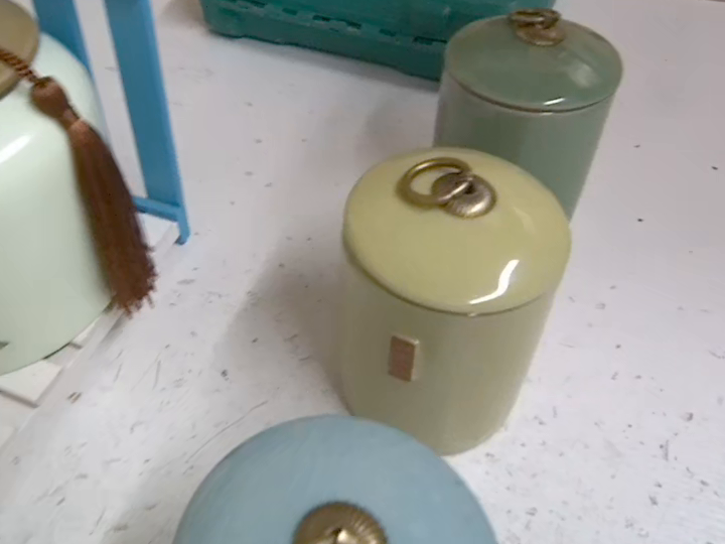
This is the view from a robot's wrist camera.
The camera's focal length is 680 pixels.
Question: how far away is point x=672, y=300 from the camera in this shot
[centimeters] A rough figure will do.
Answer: 34 centimeters

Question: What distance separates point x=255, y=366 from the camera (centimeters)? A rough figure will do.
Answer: 30 centimeters

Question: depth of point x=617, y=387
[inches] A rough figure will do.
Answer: 12 inches

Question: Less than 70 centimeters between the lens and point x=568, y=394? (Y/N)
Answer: Y

